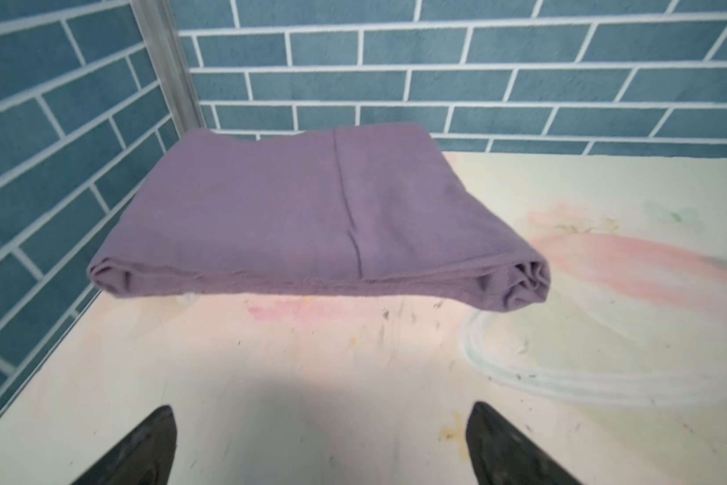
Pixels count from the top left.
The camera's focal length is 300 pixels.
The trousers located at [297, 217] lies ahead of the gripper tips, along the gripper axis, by 0.18 metres.
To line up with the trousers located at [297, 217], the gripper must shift left.
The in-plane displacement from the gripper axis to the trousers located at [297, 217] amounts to 0.02 metres left and 0.02 metres down.
